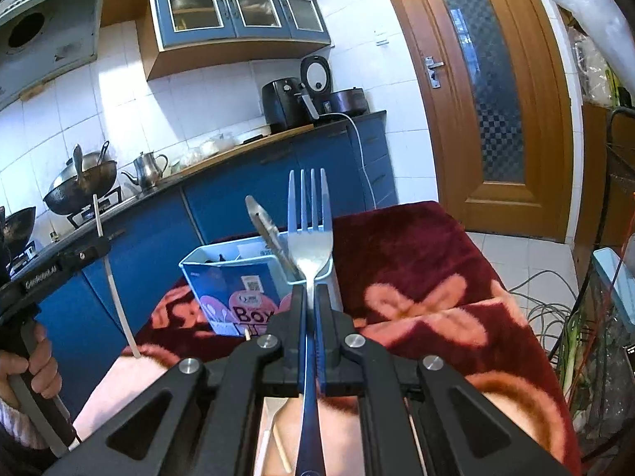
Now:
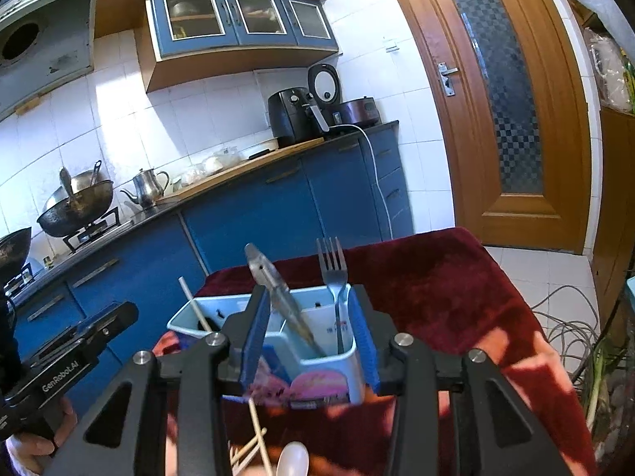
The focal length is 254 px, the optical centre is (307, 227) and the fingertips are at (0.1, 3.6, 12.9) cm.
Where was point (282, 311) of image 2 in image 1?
[274, 250]
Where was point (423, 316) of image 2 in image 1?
[393, 263]
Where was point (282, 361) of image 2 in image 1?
[274, 279]
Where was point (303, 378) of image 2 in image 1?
[290, 297]
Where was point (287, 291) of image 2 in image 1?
[278, 235]
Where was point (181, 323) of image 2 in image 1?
[192, 260]
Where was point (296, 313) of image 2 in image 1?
[285, 251]
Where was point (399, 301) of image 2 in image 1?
[373, 252]
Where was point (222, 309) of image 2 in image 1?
[224, 253]
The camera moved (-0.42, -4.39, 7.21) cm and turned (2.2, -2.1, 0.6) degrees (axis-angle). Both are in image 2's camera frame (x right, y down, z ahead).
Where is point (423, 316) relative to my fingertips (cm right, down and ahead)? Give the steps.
In image 1: (393, 263)
Lens distortion: too large to triangulate
Estimated depth ≈ 28.2 cm
Right of the camera ≈ 14.6 cm
Down from the camera ≈ 11.2 cm
From the fingertips = (right, down, depth) - fingertips = (14.6, 11.2, 28.2) - (0.1, 3.6, 12.9) = (14.5, 7.6, 15.3) cm
Would the fingertips close on that exact spot? no
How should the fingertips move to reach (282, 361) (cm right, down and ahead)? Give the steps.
In image 1: (274, 279)
Lens distortion: too large to triangulate
Estimated depth ≈ 18.1 cm
Right of the camera ≈ -2.0 cm
Down from the camera ≈ 10.6 cm
From the fingertips = (right, down, depth) - fingertips = (-2.0, 10.6, 18.1) - (0.1, 3.6, 12.9) = (-2.1, 7.0, 5.2) cm
Would the fingertips close on that exact spot? no
